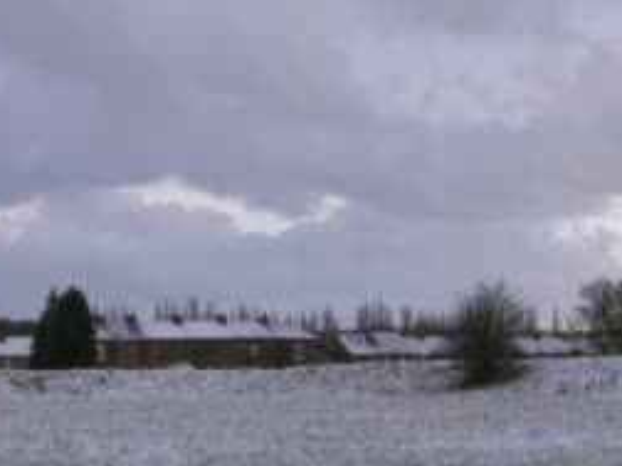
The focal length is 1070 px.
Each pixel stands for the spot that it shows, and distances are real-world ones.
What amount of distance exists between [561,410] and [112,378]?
30.7m

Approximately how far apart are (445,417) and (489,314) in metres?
22.3

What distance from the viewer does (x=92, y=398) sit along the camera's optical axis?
57393 millimetres

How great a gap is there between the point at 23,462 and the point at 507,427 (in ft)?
51.6

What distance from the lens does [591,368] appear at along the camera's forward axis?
5571cm

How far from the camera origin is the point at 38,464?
22.1 metres

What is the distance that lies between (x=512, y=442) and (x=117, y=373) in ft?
131

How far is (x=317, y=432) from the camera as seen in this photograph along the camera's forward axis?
103ft

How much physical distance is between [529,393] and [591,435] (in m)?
24.9

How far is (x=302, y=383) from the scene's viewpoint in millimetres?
63131

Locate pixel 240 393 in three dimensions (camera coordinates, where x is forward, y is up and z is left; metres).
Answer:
(61.75, -9.29, 4.06)

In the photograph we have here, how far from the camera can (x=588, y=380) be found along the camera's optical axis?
54001mm

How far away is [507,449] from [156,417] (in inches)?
624

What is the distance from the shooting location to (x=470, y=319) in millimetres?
59701

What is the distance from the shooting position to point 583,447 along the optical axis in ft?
88.2

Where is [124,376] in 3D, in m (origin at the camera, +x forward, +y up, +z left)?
(63.79, -8.65, 11.23)

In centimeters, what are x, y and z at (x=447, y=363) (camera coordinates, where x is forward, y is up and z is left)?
(6198, -745, -765)

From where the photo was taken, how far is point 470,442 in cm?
2814
